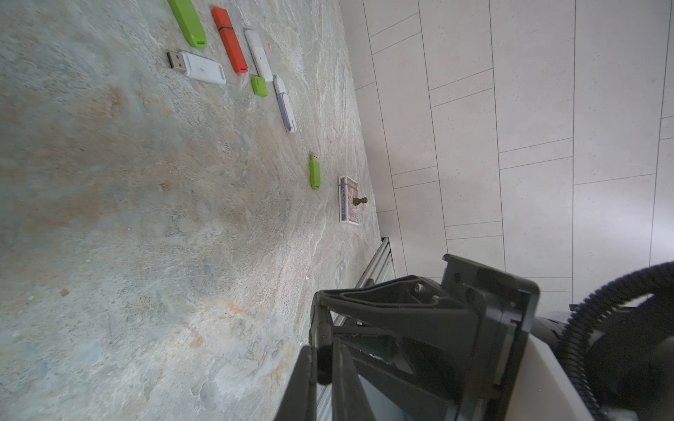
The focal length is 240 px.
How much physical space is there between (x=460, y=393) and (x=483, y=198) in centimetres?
60.5

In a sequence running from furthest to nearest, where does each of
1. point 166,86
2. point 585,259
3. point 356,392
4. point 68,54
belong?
point 585,259 > point 166,86 > point 68,54 > point 356,392

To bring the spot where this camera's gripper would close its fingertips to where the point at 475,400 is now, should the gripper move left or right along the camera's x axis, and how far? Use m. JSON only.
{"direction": "right", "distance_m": 0.075}

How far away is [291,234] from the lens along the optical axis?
0.32m

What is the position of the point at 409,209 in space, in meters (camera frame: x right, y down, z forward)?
(0.240, -0.030, 0.685)

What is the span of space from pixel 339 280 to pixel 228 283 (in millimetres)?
239

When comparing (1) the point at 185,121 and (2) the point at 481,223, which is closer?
(1) the point at 185,121

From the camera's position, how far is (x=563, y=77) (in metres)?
0.48

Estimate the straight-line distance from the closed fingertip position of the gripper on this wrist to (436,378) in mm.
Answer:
72

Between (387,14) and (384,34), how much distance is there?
3.7 cm

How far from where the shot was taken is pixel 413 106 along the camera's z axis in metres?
0.60

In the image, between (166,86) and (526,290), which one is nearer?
(526,290)

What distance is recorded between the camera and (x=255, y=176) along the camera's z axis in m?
0.27

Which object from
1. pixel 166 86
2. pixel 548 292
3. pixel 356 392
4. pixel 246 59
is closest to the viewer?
pixel 356 392

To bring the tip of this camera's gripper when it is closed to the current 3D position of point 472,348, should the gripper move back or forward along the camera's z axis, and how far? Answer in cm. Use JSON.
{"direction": "forward", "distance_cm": 2.2}

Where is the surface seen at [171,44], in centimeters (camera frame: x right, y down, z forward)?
(-13.0, -13.8, 19.7)

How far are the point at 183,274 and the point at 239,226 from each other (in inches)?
2.69

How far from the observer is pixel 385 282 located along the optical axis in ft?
0.56

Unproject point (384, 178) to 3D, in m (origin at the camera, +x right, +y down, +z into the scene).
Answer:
(0.167, -0.115, 0.683)

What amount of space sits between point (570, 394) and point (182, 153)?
260 millimetres

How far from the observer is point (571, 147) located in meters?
0.51

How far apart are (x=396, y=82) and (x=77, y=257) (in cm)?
66.0

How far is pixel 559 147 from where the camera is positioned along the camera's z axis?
1.698 feet

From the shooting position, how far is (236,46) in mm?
250

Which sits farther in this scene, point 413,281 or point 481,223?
point 481,223

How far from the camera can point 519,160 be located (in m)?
0.55

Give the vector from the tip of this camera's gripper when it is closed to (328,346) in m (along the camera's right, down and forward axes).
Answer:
(0.000, -0.006, -0.005)
